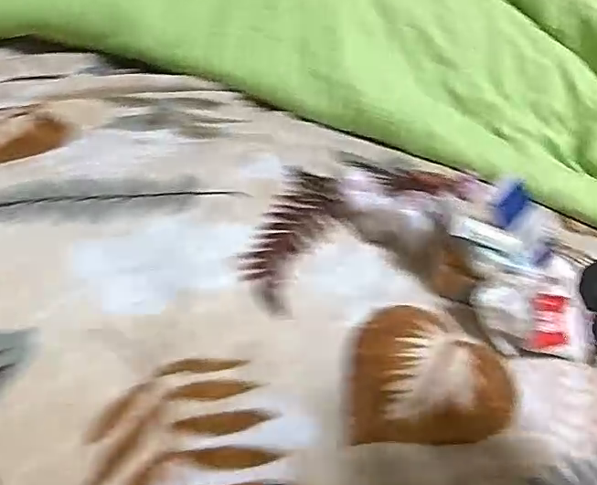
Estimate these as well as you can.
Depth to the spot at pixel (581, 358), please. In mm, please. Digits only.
430
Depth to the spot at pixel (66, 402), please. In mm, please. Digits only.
227
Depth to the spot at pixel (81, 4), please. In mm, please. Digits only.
602
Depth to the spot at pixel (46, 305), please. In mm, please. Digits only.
273
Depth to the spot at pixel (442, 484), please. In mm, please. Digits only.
263
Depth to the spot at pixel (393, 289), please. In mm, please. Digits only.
410
